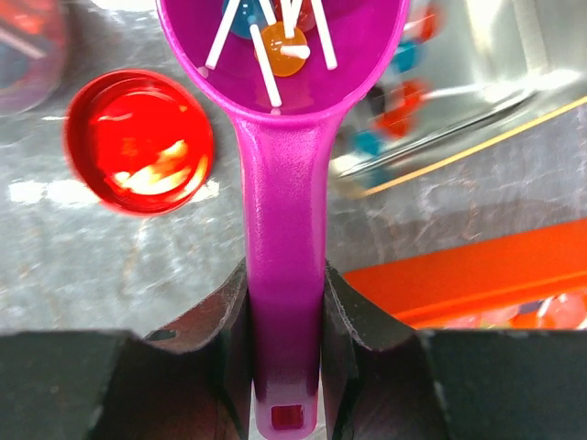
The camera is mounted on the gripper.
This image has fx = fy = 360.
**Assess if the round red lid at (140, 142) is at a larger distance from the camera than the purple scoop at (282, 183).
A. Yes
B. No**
A. Yes

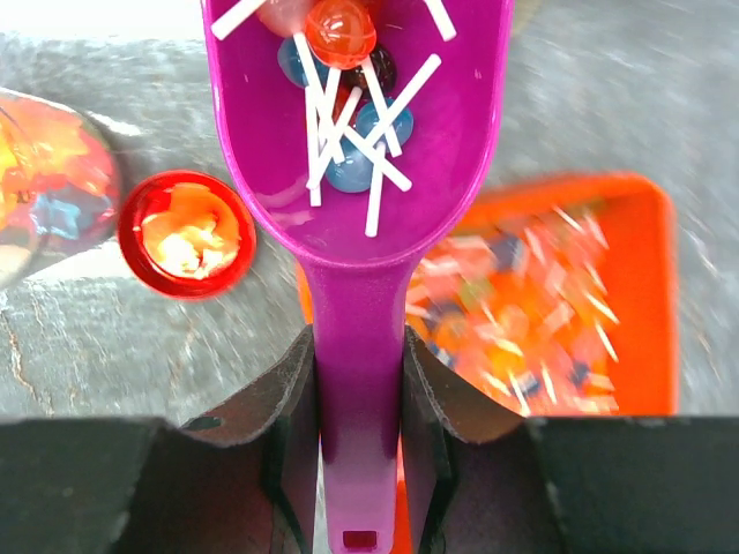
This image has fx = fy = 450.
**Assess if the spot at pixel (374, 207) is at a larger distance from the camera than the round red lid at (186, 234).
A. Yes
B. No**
B. No

